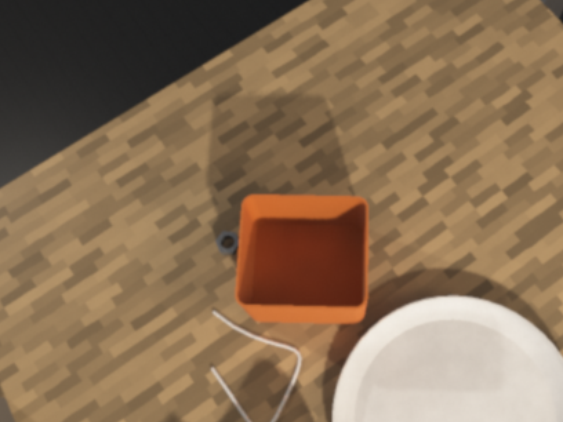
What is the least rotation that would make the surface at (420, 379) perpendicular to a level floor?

approx. 90 degrees

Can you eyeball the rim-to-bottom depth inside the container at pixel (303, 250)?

approx. 94 millimeters

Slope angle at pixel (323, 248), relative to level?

approx. 0 degrees

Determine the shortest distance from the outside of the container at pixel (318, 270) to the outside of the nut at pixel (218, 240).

approx. 14 millimeters

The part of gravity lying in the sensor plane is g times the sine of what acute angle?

approx. 20 degrees

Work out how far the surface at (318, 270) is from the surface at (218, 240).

approx. 123 millimeters

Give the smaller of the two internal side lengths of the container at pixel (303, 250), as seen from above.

approx. 116 millimeters

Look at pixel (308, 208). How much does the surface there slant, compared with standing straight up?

approx. 0 degrees

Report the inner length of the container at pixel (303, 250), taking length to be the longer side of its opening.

approx. 129 millimeters

